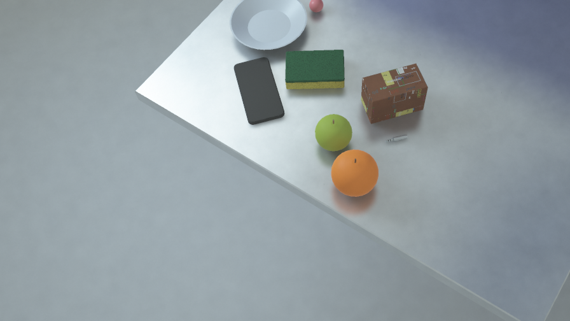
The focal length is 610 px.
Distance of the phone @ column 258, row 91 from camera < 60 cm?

No.

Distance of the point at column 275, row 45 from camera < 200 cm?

Yes.

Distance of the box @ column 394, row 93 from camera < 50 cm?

No.

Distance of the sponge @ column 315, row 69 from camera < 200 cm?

Yes.

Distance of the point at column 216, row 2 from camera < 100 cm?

No.

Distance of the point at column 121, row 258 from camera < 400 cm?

Yes.

